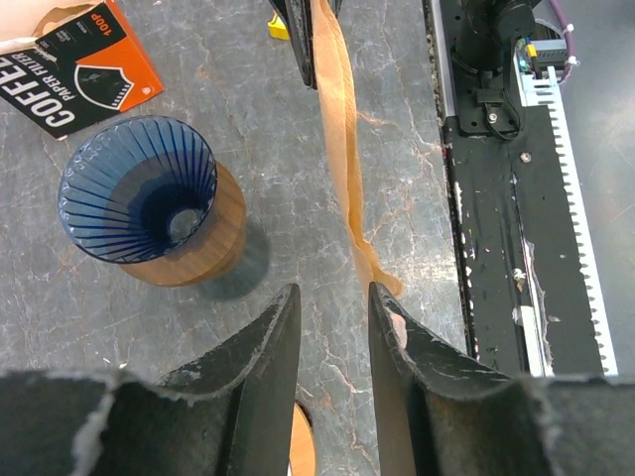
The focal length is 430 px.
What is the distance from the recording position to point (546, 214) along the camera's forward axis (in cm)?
42.3

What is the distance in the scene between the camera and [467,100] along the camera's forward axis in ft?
1.510

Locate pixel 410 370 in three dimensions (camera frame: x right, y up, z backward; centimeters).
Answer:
(1.6, -2.3, -7.5)

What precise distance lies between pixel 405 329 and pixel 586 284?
38.7 cm

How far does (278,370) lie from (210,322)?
353 millimetres

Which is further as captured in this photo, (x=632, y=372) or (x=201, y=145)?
(x=632, y=372)

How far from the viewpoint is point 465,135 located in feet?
1.492

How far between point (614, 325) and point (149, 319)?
0.449 m

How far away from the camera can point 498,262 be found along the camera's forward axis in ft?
1.368

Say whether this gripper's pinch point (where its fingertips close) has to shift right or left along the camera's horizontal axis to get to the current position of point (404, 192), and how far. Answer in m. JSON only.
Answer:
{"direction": "right", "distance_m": 0.086}

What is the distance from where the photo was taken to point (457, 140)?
0.456 m

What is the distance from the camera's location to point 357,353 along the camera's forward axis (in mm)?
405

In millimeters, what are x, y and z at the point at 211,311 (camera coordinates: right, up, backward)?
(-104, -73, -428)

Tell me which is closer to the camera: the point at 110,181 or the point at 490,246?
the point at 110,181

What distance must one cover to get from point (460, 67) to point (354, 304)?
0.940 feet

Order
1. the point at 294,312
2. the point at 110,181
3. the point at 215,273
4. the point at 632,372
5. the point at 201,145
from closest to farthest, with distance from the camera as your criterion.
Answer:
1. the point at 294,312
2. the point at 201,145
3. the point at 110,181
4. the point at 215,273
5. the point at 632,372

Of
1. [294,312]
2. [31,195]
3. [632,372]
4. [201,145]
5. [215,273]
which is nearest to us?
[294,312]

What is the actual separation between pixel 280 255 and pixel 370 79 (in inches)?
8.91

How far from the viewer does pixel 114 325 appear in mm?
433

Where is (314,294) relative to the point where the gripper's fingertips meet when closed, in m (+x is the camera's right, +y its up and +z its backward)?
(-0.008, -0.036, -0.276)

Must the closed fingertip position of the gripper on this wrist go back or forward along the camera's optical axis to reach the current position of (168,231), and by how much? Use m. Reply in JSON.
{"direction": "forward", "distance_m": 0.181}

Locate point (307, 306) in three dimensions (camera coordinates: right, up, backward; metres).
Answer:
(-0.010, -0.068, -0.422)

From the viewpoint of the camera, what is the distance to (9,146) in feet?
1.643

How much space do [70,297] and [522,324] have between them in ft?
1.468

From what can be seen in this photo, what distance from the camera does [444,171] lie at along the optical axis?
456mm

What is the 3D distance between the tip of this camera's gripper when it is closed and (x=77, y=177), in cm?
20.0
